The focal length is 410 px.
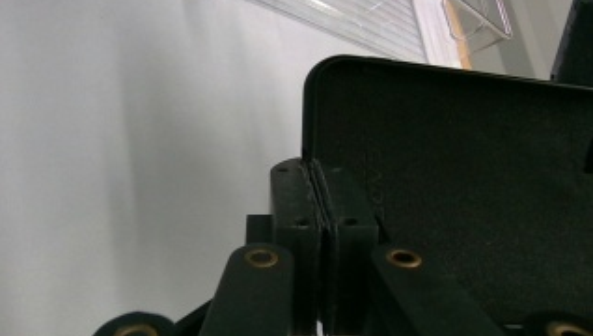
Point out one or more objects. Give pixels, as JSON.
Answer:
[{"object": "thin case", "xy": [455, 206]}]

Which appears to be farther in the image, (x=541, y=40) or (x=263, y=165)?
(x=541, y=40)

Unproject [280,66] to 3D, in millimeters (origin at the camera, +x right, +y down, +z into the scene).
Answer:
(-10, -61, 242)

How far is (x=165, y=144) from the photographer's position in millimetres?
172

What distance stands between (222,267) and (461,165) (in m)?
0.106

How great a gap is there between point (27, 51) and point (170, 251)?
92mm

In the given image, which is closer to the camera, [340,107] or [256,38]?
[340,107]

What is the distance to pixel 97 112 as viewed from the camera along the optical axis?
0.506 ft

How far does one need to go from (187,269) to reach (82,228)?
0.045 metres

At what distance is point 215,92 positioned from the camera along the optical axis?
20.0cm

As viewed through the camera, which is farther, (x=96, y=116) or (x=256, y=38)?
(x=256, y=38)

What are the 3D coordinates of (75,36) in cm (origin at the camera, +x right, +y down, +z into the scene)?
(-8.8, -5.3, 15.6)

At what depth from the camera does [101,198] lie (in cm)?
14.7

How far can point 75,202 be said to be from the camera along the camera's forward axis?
14.0 cm

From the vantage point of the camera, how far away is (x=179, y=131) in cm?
17.9

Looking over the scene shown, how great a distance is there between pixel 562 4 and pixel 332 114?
146.9 cm

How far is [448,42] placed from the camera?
45.8cm

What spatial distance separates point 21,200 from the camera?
0.128 m
